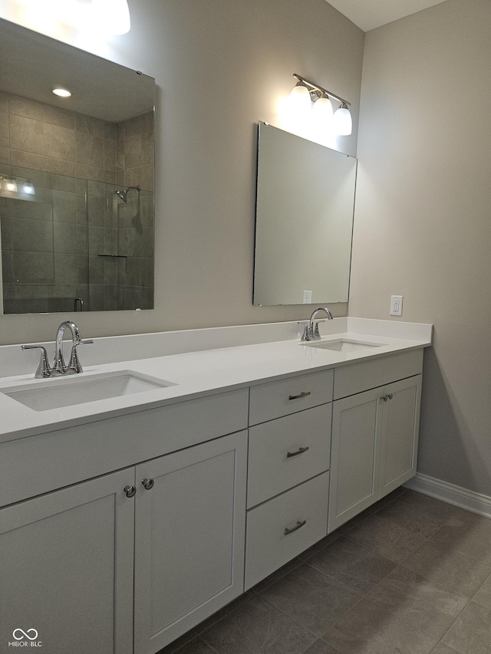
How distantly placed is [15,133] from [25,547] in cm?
114

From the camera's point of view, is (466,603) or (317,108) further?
(317,108)

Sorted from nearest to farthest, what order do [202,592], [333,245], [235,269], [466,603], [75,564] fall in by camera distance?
[75,564], [202,592], [466,603], [235,269], [333,245]

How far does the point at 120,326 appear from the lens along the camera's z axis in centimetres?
175

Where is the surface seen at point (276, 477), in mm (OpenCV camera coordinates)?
(107, 519, 1631)

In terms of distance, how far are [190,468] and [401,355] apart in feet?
4.45

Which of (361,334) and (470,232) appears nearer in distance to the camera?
(470,232)

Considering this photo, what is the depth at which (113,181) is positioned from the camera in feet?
5.41

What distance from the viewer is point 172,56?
1.80 meters

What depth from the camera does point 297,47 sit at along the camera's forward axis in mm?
2297

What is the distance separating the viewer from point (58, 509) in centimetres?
105

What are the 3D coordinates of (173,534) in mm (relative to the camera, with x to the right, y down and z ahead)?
(-199, 574, 1310)

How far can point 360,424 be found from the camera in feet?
6.72

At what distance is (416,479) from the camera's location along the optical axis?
8.52 ft

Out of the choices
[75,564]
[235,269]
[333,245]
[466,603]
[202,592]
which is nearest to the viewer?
[75,564]

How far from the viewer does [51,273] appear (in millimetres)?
1533

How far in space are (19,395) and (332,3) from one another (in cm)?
239

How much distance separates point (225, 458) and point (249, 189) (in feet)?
4.16

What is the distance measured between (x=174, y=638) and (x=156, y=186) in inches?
58.9

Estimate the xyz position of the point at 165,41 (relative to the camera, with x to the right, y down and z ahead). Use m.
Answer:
(-0.30, -1.07, 1.77)

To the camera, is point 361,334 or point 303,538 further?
point 361,334

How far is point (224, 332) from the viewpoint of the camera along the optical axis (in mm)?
2086

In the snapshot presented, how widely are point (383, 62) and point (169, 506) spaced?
2540 millimetres
